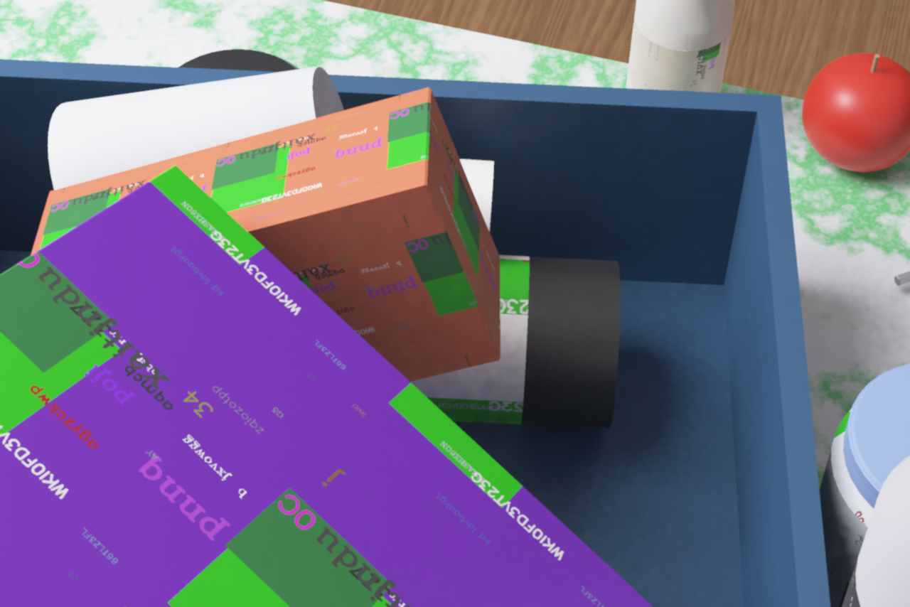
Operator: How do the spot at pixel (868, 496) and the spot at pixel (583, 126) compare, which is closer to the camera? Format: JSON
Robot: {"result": "spot at pixel (868, 496)"}
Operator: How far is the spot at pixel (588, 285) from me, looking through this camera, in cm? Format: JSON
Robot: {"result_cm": 83.2}
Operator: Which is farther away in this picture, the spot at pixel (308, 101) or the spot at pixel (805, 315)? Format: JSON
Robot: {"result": "spot at pixel (805, 315)"}
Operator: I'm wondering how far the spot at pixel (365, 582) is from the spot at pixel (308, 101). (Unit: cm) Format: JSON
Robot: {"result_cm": 25.0}
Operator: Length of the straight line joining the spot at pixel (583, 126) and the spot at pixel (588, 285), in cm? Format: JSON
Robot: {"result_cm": 7.7}
